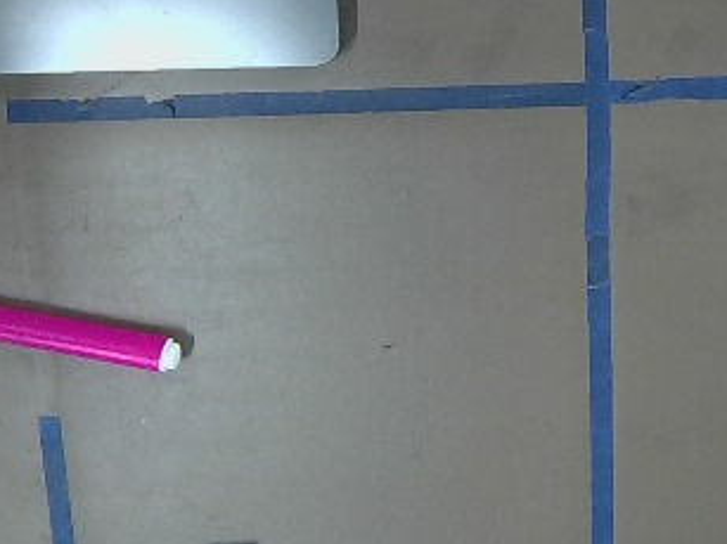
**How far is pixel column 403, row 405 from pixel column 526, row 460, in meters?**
0.061 m

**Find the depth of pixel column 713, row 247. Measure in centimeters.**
45.9 cm

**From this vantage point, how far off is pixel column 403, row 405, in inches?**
19.7 in

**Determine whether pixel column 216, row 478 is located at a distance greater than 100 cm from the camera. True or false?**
False

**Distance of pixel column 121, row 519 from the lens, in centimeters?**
53.4 cm

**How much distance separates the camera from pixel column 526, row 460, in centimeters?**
49.9 cm

